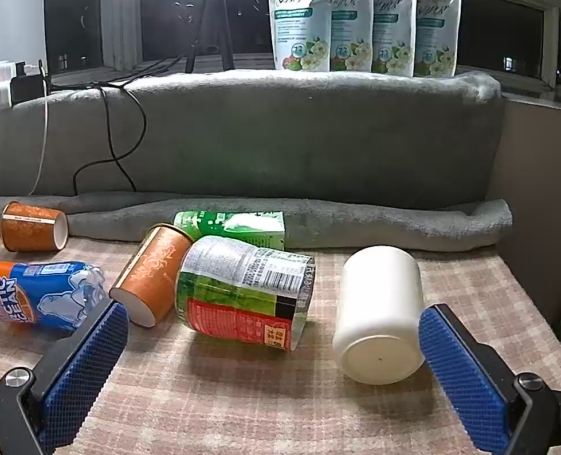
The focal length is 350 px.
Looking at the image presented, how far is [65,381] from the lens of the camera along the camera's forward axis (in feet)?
0.220

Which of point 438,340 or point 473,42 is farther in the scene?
point 473,42

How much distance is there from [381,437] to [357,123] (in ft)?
1.077

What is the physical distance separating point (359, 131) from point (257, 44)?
857 mm

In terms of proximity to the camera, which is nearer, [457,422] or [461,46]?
[457,422]

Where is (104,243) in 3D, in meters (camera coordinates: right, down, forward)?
(-0.233, 0.024, 0.429)

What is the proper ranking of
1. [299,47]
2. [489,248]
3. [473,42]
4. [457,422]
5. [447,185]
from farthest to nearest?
1. [473,42]
2. [299,47]
3. [447,185]
4. [489,248]
5. [457,422]

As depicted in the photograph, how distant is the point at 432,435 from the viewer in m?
0.198

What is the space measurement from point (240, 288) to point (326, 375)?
98 mm

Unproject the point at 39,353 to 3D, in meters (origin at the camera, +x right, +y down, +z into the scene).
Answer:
(-0.222, 0.122, 0.257)

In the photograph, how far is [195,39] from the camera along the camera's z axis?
1.439 feet

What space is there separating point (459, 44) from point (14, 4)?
4.319 ft

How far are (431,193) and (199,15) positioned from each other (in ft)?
1.306

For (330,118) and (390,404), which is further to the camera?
(330,118)

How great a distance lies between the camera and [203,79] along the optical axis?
0.391 m

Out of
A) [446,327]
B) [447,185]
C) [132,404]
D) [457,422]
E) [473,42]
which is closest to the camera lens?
[446,327]

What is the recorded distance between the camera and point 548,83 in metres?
0.975

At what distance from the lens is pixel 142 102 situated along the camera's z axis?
15.61 inches

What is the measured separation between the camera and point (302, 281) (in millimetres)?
250

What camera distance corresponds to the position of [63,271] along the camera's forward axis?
26.7 cm

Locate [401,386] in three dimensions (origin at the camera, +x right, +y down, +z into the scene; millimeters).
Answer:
(93, 124, 241)

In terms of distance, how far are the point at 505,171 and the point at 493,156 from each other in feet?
0.107

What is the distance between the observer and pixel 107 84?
406 millimetres
